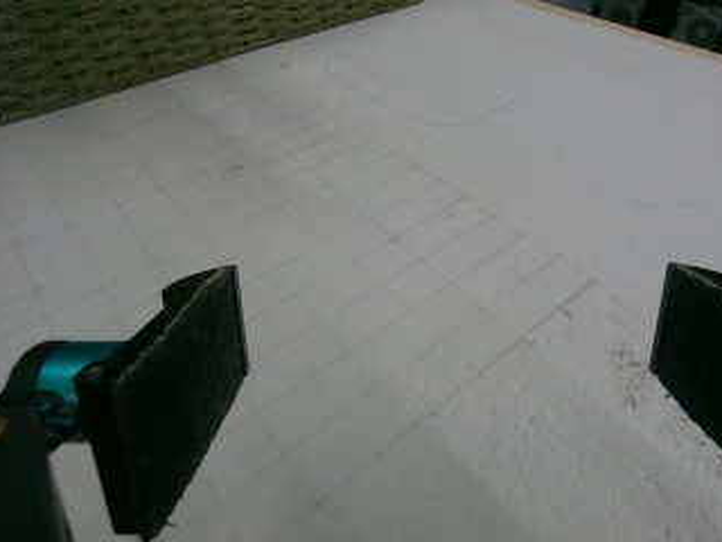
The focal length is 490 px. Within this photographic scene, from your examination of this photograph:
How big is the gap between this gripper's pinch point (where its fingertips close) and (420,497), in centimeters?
7.4

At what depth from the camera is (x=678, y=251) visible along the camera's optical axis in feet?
0.702

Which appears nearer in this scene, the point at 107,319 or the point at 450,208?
the point at 107,319

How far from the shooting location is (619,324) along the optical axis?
0.619ft

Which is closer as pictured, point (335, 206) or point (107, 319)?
point (107, 319)

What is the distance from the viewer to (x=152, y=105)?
1.158ft

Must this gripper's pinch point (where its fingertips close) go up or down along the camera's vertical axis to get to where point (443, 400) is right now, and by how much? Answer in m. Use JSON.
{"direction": "down", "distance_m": 0.040}

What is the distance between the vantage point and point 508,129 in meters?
0.298

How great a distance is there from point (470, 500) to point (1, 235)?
257 millimetres

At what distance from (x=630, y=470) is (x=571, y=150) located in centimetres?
19.0

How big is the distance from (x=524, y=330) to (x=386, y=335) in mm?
55

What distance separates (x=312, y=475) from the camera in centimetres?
15.8

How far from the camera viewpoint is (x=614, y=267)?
210 mm

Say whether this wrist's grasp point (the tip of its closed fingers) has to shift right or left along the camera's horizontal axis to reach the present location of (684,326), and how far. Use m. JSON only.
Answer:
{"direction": "right", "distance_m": 0.042}

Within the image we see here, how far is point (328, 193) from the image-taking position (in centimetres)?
26.4

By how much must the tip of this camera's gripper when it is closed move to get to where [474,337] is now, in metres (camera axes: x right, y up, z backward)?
(0.028, -0.020, -0.078)

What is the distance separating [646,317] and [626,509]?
81 mm

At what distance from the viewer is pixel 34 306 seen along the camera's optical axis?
222 mm

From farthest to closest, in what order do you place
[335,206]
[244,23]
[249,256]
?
1. [244,23]
2. [335,206]
3. [249,256]

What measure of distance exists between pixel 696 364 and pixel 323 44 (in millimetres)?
405

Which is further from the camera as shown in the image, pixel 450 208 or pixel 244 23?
pixel 244 23

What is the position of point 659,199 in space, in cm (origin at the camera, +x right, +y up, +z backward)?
(15.4, 3.7, -24.1)

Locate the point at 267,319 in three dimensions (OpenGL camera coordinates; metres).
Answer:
(-0.038, -0.020, -0.205)

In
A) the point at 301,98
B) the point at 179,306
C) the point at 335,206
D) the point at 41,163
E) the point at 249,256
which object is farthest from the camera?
the point at 301,98

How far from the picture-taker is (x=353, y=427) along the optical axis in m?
0.168

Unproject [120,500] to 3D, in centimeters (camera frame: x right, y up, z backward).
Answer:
(-3.1, -2.9, -6.5)

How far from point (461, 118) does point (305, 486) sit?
24.3 centimetres
